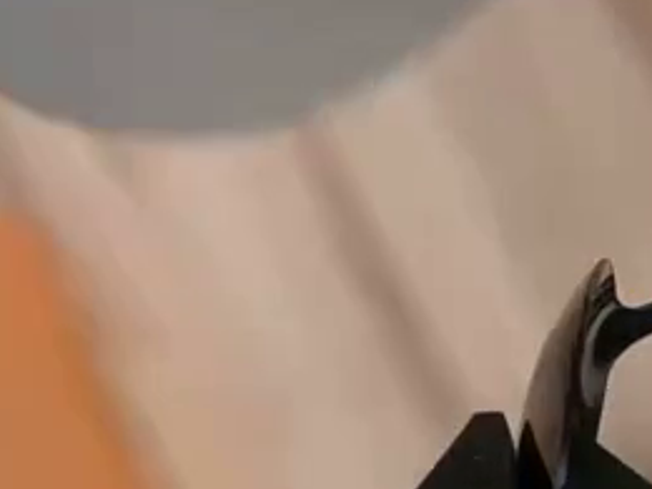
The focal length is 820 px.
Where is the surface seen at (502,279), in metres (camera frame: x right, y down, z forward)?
(0.069, 0.014, 0.315)

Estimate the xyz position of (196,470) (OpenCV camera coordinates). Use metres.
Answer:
(-0.056, 0.100, 0.367)

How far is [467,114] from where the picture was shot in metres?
0.315

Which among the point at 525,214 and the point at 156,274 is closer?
the point at 525,214

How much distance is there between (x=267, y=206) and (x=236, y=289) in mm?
38

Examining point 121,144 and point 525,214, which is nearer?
point 525,214

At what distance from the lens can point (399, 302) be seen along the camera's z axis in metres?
0.330

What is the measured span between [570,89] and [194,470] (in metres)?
0.227

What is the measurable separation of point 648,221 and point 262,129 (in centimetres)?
15.7

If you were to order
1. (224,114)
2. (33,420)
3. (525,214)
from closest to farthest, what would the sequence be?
(525,214), (224,114), (33,420)

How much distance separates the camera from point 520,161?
1.016 feet

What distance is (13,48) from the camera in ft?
1.236

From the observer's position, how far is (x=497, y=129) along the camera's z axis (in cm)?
31.2

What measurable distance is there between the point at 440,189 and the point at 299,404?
0.356 ft

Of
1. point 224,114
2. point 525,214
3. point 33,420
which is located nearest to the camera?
point 525,214

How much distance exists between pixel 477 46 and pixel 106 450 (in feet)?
0.770

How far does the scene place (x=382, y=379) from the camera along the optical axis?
0.335 metres

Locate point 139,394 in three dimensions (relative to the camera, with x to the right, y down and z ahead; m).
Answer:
(-0.081, 0.067, 0.373)

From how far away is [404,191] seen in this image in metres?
0.326

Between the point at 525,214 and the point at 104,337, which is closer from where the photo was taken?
the point at 525,214

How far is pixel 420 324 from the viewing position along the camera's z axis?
1.076 feet

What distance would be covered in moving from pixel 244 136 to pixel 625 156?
0.152 m

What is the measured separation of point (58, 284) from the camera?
0.380m
